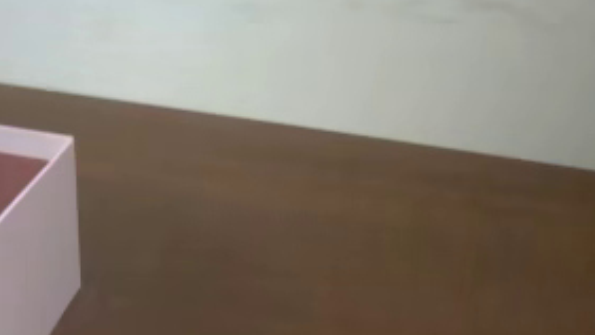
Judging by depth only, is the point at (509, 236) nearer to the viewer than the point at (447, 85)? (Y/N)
Y
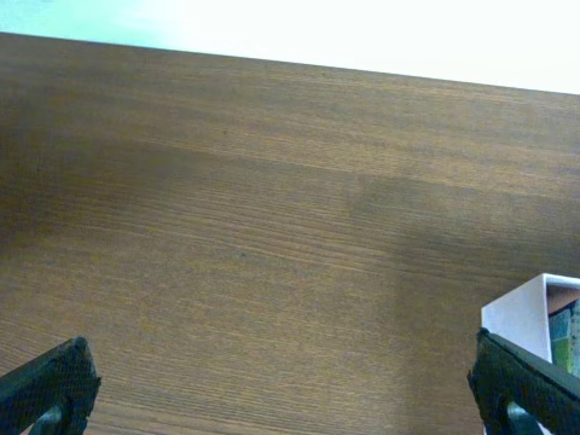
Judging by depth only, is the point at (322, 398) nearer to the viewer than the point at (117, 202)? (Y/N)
Y
